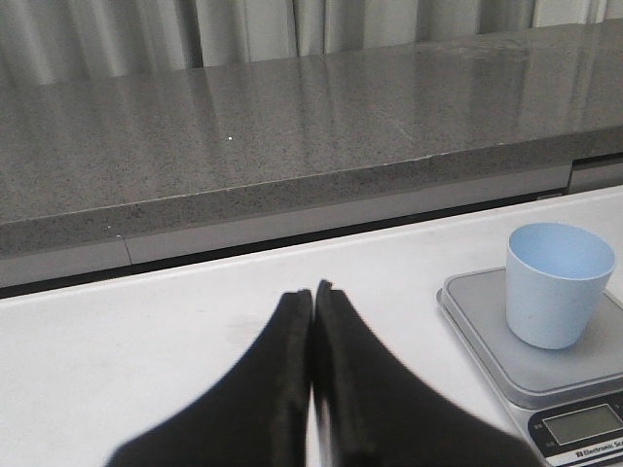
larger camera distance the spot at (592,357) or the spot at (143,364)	The spot at (143,364).
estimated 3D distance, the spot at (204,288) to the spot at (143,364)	11.3cm.
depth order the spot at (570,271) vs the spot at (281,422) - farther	The spot at (570,271).
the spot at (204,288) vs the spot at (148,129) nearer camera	The spot at (204,288).
